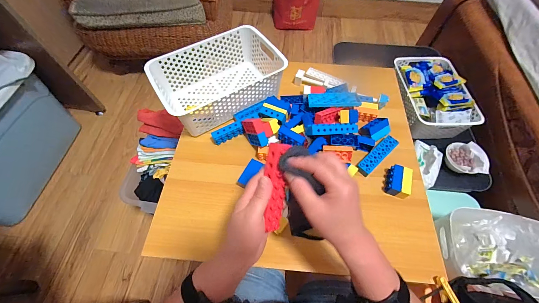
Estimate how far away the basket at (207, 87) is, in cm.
61.9
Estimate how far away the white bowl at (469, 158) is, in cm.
73.8
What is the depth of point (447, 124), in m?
0.756
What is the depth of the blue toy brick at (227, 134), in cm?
57.6
